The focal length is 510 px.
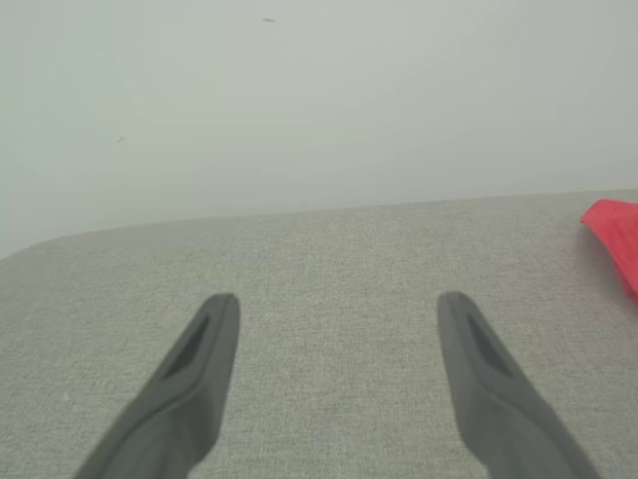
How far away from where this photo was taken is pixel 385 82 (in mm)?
600

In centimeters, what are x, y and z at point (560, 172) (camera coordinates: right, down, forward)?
(30.9, -8.7, 62.8)

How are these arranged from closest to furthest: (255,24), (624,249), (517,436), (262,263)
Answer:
(517,436) < (624,249) < (262,263) < (255,24)

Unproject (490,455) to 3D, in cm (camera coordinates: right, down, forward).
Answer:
(2.6, 3.3, 7.2)

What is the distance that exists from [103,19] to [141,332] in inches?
16.83

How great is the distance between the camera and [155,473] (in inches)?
2.70

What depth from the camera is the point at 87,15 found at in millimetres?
598

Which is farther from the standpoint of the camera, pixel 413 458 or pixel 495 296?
pixel 495 296

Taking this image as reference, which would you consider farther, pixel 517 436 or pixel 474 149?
pixel 474 149

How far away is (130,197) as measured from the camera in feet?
2.292

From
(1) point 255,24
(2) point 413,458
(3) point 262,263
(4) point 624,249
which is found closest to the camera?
(2) point 413,458

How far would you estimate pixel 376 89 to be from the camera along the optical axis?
1.987 feet

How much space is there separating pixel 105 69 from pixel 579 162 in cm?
59.4

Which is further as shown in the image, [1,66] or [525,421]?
[1,66]

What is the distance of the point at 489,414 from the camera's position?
73mm

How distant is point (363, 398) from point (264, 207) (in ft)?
1.507

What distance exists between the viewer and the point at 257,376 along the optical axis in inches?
11.00

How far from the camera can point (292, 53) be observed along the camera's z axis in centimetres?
59.6

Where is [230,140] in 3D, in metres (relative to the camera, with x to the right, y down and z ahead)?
(-0.111, -0.124, 0.649)

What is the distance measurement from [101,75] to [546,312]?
0.572 metres

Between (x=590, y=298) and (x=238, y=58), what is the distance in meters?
0.471

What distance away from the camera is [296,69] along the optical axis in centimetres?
60.4

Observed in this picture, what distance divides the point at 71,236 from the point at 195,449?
501 mm
